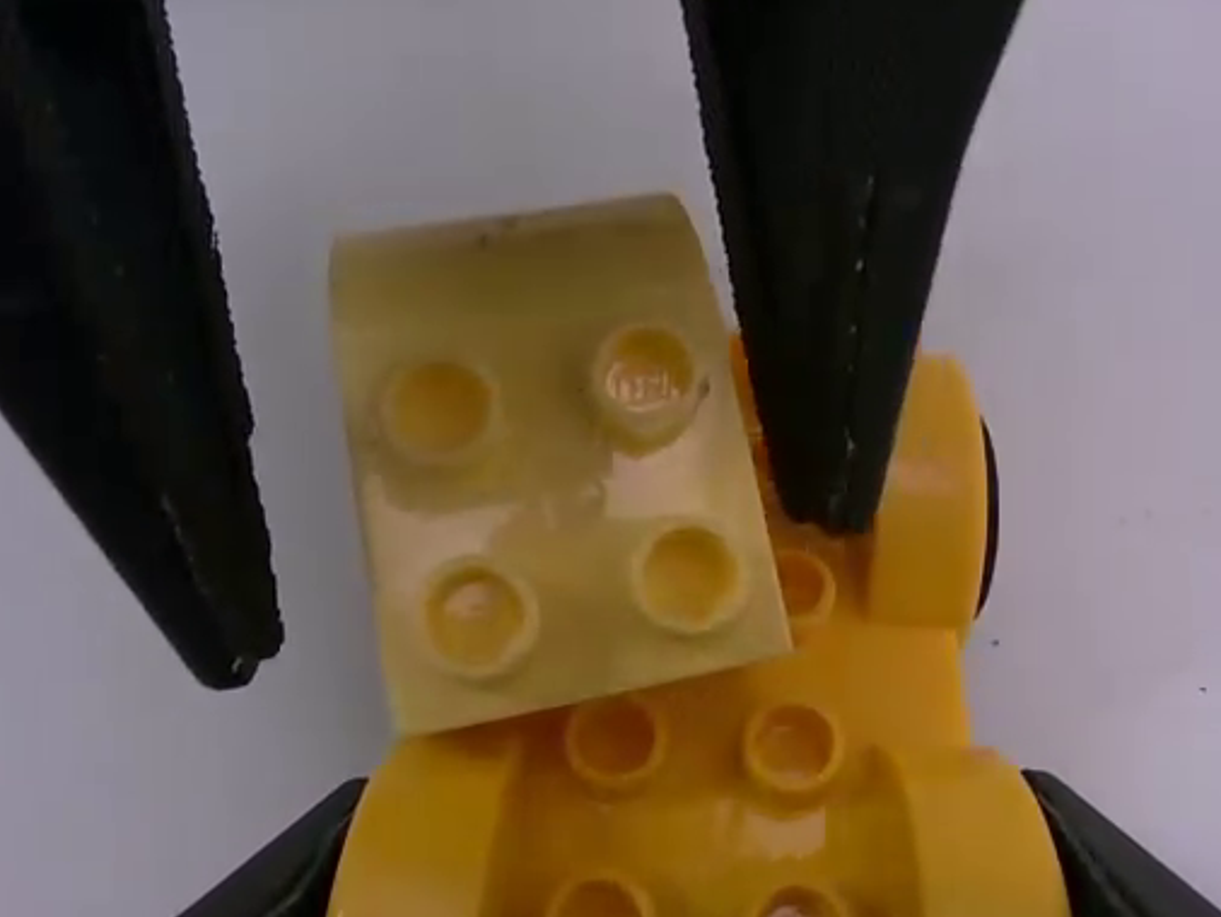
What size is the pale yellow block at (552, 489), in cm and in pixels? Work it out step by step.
Actual span ≈ 4.1 cm
Opposite edges: (496, 219), (595, 694)
Apparent span = √((595 - 496)² + (694 - 219)²) = 485 px
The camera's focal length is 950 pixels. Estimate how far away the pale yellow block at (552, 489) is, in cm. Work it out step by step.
Depth = focal length × actual span / apparent span = 950 × 4.1 / 485 = 8.0 cm
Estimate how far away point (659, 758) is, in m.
0.083
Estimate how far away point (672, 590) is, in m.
0.077
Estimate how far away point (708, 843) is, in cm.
8.2
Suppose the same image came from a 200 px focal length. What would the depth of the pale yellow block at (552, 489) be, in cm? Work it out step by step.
Depth = focal length × actual span / apparent span = 200 × 4.1 / 485 = 1.7 cm
